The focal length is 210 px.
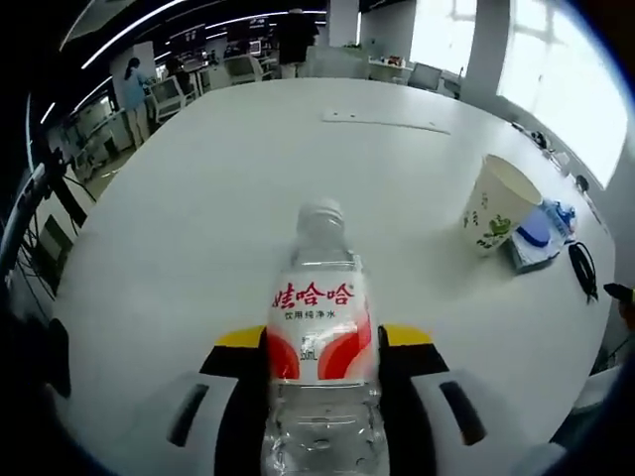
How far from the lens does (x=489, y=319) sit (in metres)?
0.12

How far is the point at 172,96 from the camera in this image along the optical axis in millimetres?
1616

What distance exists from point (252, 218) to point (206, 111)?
47.7 cm

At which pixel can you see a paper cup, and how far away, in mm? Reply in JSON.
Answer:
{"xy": [499, 203], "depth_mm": 118}

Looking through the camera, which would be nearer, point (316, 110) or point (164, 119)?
point (316, 110)

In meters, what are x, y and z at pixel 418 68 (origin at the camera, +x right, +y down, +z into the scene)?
(1.321, -2.339, 2.007)

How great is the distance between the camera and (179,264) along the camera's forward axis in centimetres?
14.9

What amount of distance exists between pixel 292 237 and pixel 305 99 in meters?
0.43

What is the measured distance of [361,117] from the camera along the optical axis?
35.7 cm

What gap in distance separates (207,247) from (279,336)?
0.12 m

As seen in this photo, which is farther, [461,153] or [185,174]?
[461,153]

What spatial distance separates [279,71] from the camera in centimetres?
200.9

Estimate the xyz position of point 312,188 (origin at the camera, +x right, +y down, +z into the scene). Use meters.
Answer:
(-0.012, -0.048, 0.212)

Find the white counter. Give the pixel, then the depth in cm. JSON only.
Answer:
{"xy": [228, 188], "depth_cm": 21.1}

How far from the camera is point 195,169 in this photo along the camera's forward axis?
24.1 centimetres

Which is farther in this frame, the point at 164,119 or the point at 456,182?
the point at 164,119

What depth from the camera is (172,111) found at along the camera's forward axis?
175.5cm

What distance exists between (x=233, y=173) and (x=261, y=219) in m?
0.09

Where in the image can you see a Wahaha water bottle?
(319, 337)

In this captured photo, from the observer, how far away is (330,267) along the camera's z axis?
9.4 centimetres
